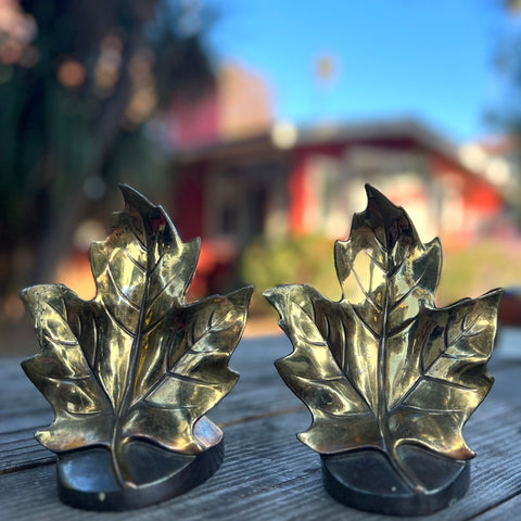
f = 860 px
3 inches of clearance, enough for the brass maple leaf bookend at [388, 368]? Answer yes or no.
no

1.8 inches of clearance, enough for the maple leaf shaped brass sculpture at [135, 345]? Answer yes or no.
no

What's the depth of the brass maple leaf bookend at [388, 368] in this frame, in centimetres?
It's 42.6 centimetres away.

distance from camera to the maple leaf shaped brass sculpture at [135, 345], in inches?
Its depth is about 16.9 inches.

